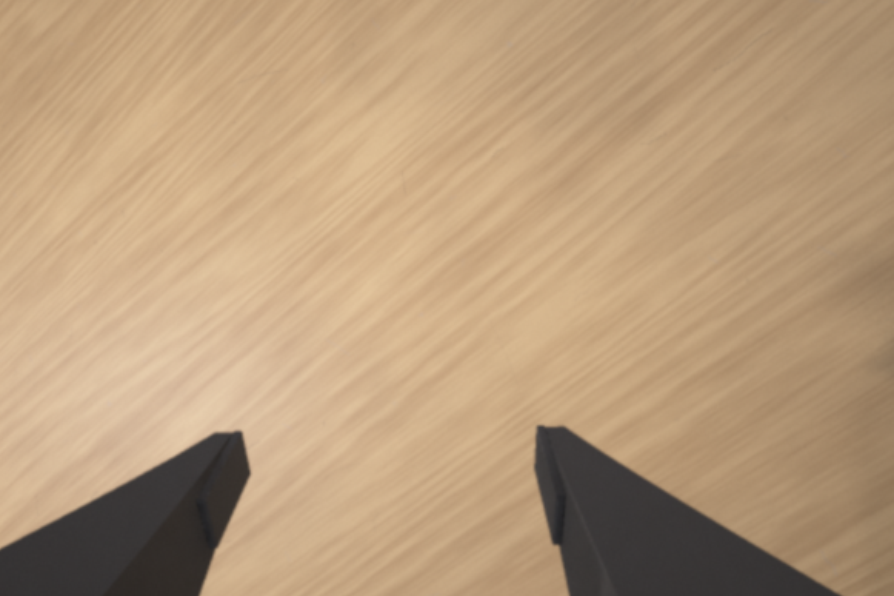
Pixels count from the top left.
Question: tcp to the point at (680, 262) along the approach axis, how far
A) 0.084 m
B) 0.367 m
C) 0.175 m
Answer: A

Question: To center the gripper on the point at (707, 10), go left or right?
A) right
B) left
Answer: A

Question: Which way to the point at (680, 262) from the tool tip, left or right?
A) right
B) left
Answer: A

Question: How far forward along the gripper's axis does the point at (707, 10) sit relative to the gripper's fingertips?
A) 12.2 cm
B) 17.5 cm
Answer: A

